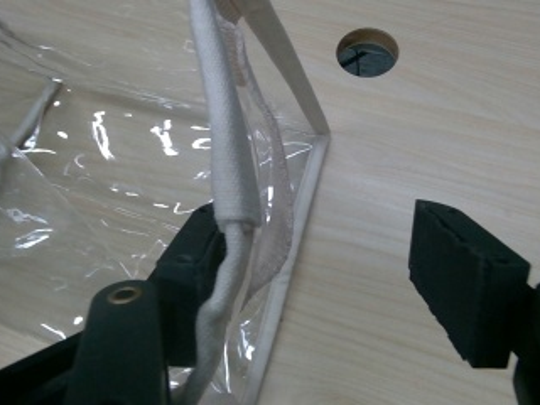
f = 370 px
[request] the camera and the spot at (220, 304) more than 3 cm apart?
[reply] Yes.
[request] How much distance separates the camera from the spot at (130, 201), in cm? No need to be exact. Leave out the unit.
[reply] 28
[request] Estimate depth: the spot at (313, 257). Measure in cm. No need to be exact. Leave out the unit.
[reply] 25
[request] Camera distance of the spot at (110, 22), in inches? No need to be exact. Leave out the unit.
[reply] 14
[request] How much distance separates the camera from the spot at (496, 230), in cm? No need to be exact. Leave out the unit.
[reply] 23
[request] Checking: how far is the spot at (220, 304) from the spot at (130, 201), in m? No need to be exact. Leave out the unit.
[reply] 0.23
